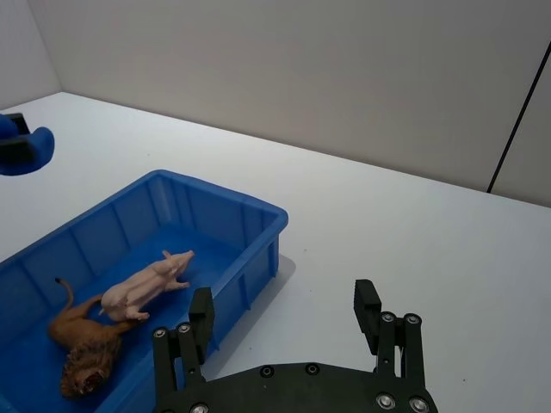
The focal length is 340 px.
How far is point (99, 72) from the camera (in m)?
0.74
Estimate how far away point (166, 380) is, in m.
0.12
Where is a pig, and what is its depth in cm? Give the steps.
Position in the image: (123, 300)
Edge pixels: (109, 316), (189, 261)
Apparent size = sqrt((189 - 109)^2 + (316 - 261)^2) = 97 px
Actual size ≈ 8.4 cm
Depth = focal length * actual size / apparent size = 340 * 8.4 / 97 = 29.4 cm
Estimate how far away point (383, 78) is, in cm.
45.2
